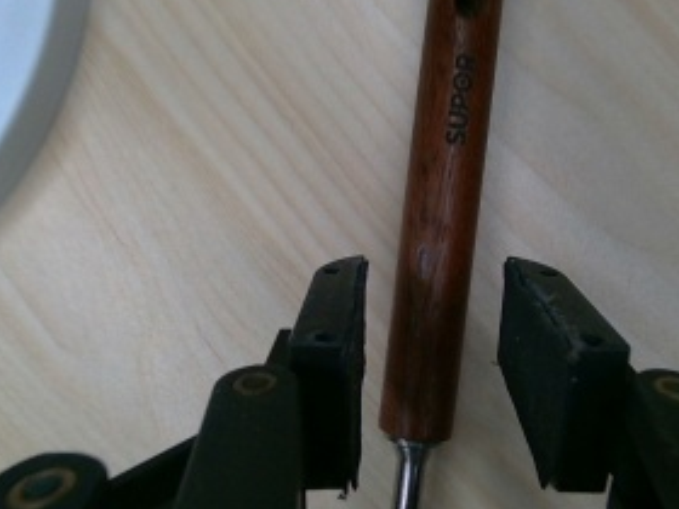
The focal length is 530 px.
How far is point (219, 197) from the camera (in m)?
0.139
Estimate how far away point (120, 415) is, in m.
0.137
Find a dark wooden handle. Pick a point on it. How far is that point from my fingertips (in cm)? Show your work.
Where the fingertips would meet: at (424, 290), depth ~ 11.2 cm
Dark wooden handle: at (452, 115), depth ~ 12.2 cm
Forward = object depth - fingertip depth = 12.2 - 11.2 = 1.0 cm
Right of the fingertips ~ 0.7 cm
Down from the fingertips ~ -4.0 cm
Total distance = sqrt(forward**2 + right**2 + down**2) = sqrt(1.0**2 + 0.7**2 + (-4.0)**2) = 4.2 cm
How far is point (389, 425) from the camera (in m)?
0.125
